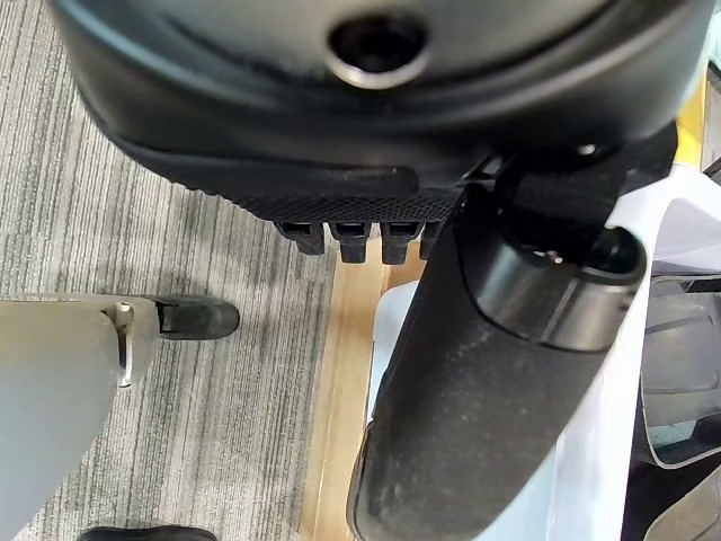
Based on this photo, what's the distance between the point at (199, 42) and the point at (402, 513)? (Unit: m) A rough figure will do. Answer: Around 0.11m, point to point.
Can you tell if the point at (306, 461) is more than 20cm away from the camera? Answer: Yes.
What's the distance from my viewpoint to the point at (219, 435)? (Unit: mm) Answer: Looks like 529mm.
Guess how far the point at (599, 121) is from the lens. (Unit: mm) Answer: 50mm or so.
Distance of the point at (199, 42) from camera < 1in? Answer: No.
